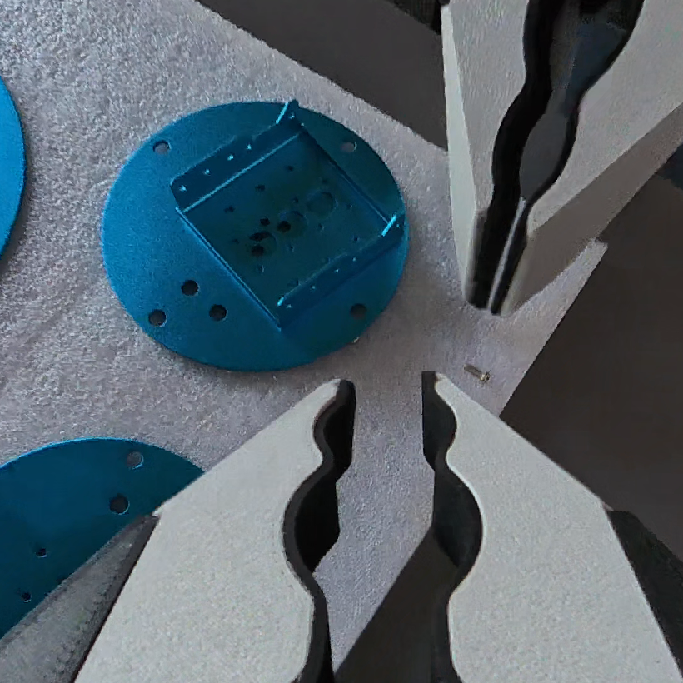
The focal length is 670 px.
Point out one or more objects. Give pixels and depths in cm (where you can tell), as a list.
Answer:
- square bracket (256, 238): 18.7 cm
- tiny screw (476, 374)

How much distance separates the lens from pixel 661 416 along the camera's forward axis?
17.3 centimetres

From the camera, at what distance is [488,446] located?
106mm

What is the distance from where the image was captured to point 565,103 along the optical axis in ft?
0.716

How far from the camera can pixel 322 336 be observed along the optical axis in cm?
17.6

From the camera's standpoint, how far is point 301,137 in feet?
0.648

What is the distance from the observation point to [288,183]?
192mm

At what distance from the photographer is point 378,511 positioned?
0.160 metres

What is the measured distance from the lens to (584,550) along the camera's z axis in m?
0.083
